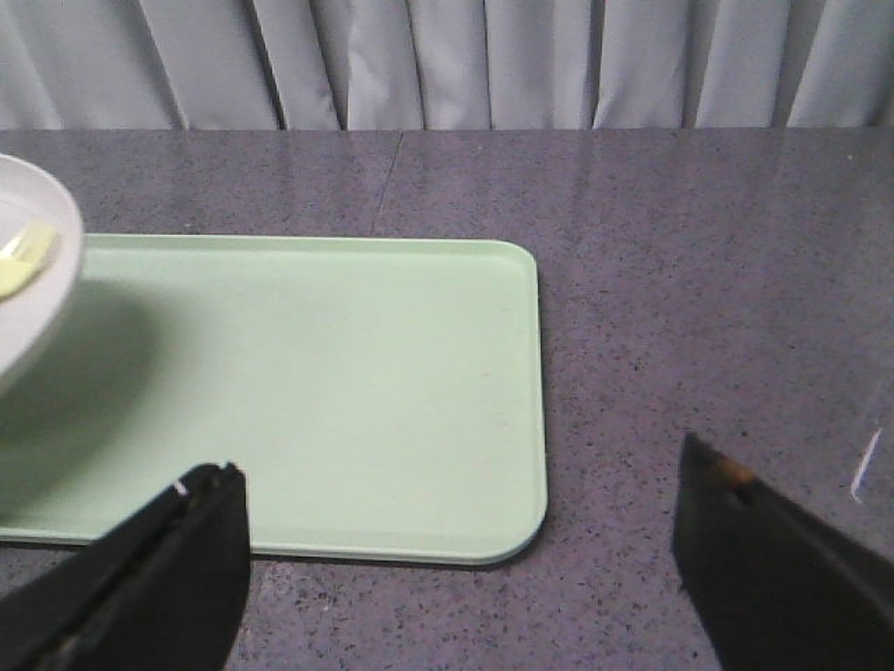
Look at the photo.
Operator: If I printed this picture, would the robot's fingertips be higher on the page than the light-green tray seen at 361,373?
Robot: No.
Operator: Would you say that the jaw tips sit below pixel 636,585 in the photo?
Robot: No.
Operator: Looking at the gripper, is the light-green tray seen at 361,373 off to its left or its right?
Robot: Left.
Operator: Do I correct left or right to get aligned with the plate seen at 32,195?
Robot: Left.
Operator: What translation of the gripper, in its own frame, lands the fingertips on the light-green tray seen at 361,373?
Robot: Left: 5.4 cm, down: 10.4 cm and forward: 27.6 cm.
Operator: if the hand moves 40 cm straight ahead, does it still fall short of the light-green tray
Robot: No.
